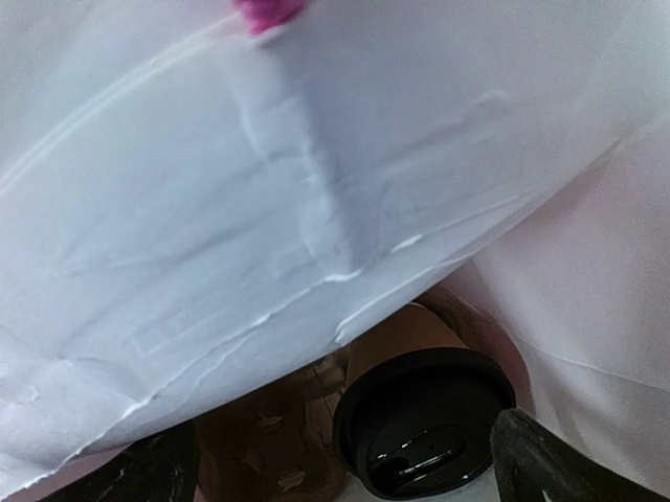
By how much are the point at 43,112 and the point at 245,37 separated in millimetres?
36

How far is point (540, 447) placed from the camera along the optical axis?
0.067m

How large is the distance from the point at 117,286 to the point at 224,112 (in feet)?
0.116

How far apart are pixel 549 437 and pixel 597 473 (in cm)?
1.8

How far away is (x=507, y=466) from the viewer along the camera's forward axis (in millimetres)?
80

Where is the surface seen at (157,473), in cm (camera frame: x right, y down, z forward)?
(-4.5, 5.6, 6.8)

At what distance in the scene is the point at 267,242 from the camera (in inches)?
2.40

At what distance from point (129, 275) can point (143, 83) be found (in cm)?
3.2

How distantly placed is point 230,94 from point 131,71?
17 millimetres

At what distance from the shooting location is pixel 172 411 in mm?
66

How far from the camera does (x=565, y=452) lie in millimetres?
62

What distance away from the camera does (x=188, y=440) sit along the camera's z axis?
86 millimetres

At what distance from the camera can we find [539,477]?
2.54 inches

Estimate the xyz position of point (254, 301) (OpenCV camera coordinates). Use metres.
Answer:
(-0.016, 0.010, 0.064)

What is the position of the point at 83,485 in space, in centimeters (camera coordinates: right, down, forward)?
(-5.3, 4.9, 4.8)

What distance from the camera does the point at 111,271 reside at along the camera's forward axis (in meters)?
0.053

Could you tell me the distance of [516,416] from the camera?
0.083m
